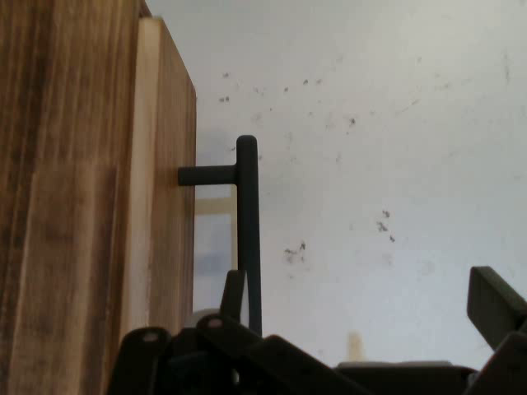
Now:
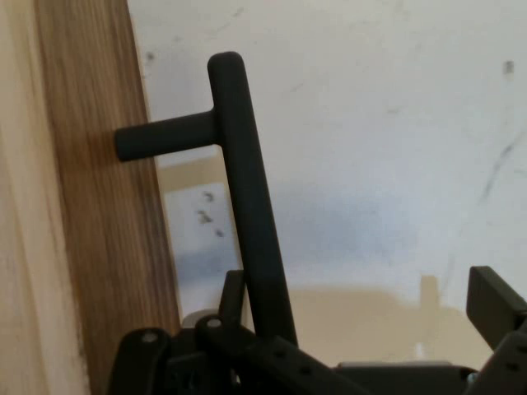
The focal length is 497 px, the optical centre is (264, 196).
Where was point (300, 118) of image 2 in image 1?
[453, 172]
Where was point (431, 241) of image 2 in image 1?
out of view
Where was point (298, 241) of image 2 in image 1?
[445, 251]
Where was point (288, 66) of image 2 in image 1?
[447, 138]
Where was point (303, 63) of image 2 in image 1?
[457, 138]
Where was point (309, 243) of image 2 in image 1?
[453, 253]
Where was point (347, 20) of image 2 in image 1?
[489, 116]
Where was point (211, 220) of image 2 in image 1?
[385, 228]
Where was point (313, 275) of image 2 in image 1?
[454, 274]
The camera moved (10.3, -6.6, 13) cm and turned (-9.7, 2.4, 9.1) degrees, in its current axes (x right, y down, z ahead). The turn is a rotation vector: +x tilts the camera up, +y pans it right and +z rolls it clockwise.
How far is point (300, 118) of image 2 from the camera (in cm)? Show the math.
In image 1: (453, 172)
Lens distortion: small
Corrected for the turn = (453, 172) rotated by (9.7, -2.4, -9.1) degrees = (421, 59)
Shift in x = 421 - 300 = 121 px
Pixels from centre = 421 - 264 = 157 px
Depth = (focal length * move right - pixels from centre * move ahead) / shift = (497 * 10.3 - 157 * 13) / 121 = (5119.1 - 2041) / 121 = 3078.1 / 121 = 25.4 cm
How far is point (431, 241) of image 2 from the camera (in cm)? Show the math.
In image 1: out of view, so can't triangulate
Estimated depth ≈ 24.4 cm
